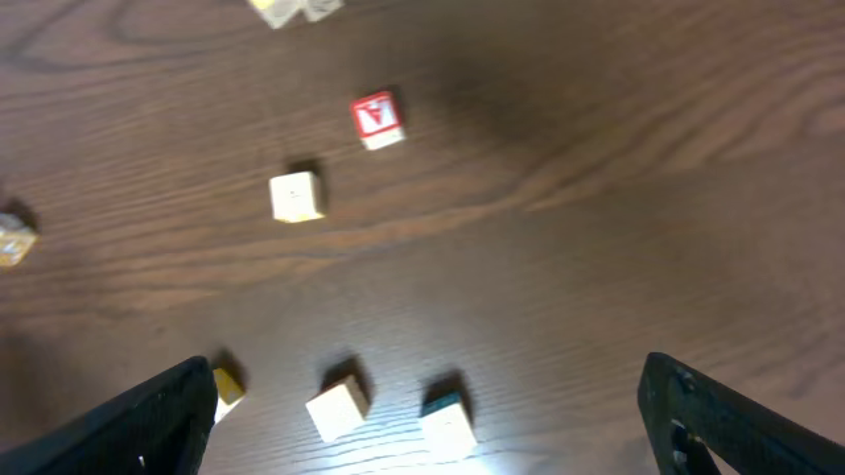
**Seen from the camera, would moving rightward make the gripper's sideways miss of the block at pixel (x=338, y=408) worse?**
Yes

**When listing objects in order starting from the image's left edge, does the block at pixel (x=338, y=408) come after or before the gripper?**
Before

